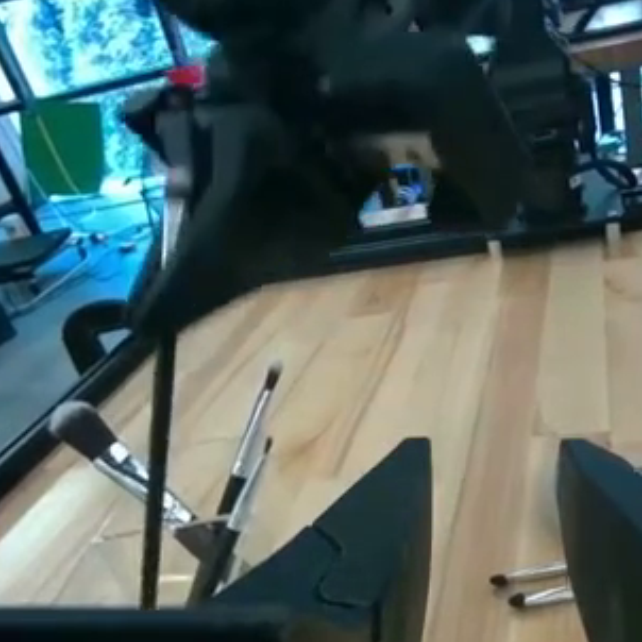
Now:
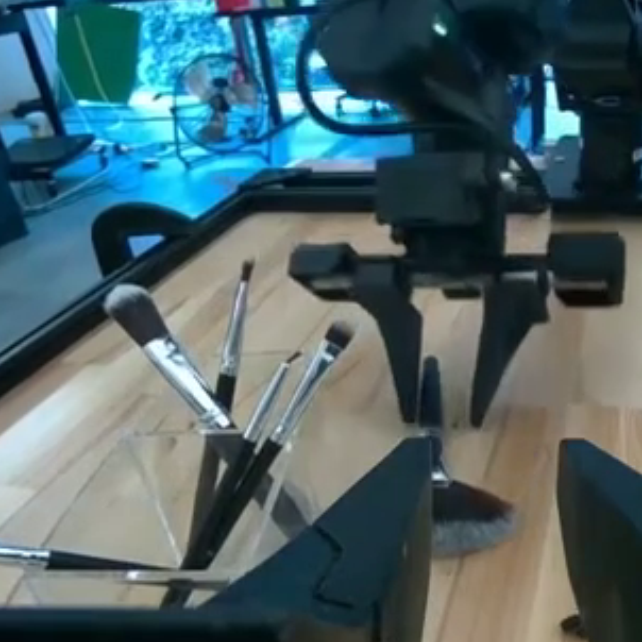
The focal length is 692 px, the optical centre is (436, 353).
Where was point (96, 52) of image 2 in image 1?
[62, 147]
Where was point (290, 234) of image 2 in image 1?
[252, 313]
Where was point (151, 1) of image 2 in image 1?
[111, 90]
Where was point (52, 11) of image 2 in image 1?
[14, 116]
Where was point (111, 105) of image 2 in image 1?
[83, 196]
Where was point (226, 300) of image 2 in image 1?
[195, 386]
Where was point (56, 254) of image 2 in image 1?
[45, 350]
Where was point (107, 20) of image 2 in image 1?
[68, 116]
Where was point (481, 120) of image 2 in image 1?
moved
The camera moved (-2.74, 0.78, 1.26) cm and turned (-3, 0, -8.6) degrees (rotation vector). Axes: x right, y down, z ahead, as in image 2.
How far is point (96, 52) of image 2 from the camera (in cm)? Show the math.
In image 1: (62, 147)
Lens distortion: small
Corrected for the turn = (62, 147) rotated by (3, 0, 8.6) degrees = (93, 52)
Parallax in x = 93 - 96 = -3 px, too small to triangulate
Depth ≈ 410.3 cm
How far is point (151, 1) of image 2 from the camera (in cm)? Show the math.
In image 1: (111, 90)
Lens distortion: small
Corrected for the turn = (111, 90) rotated by (3, 0, 8.6) degrees = (150, 1)
Parallax in x = 150 - 151 = -1 px, too small to triangulate
Depth ≈ 400.3 cm
